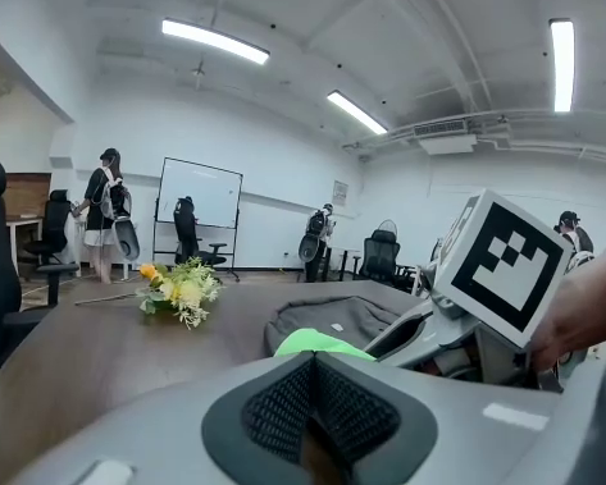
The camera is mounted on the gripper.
Which object has the greater depth, pixel (337, 232) or the cloth at (311, 343)? Return JSON.
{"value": "pixel (337, 232)"}
Tell me how far into the scene pixel (155, 159) sits, measured from the camera. Measure in metres. Return JSON.
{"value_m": 2.44}
What's the distance to pixel (368, 205) from the camera position in metres? Return JSON.
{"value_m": 4.51}
depth from camera for pixel (163, 169)
Measure in metres. Return JSON.
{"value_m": 2.32}
What's the distance from my viewpoint to pixel (272, 101) in metres? Return JSON.
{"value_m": 3.06}
Tell me the distance from the viewpoint to pixel (242, 234). Measure in metres. Return JSON.
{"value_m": 3.41}
